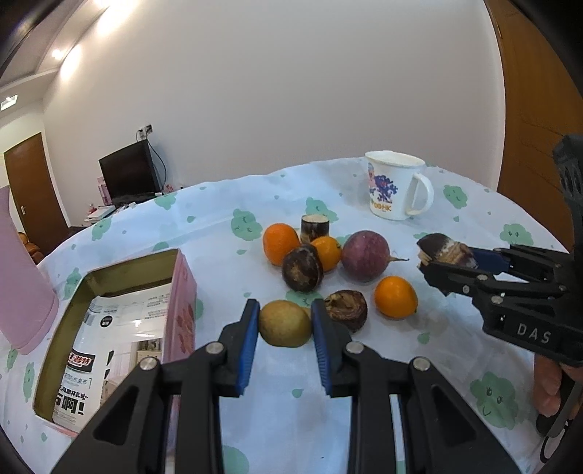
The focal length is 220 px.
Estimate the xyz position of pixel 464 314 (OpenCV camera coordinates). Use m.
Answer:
(0.174, 0.064, 0.158)

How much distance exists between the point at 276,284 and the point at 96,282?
0.770 feet

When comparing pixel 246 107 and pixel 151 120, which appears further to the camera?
pixel 151 120

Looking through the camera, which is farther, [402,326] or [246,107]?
[246,107]

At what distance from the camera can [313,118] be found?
3.566 feet

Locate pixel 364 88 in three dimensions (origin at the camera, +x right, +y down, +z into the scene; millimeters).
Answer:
(424, -869, 915)

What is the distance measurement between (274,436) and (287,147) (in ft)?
4.351

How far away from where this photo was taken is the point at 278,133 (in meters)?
1.182

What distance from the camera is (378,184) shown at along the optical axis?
1.006 ft

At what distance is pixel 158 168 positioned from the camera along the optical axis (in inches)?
57.93

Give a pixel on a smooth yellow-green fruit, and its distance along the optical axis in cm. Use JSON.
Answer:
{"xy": [284, 324], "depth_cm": 10.2}

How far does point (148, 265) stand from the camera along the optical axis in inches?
8.72

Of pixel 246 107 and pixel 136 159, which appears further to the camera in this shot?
pixel 136 159

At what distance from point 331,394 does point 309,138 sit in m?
1.296

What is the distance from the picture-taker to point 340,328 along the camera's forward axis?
94 mm

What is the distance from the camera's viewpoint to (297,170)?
0.386m

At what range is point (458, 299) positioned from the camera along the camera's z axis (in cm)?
17.6

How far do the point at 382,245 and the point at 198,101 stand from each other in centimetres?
151.3
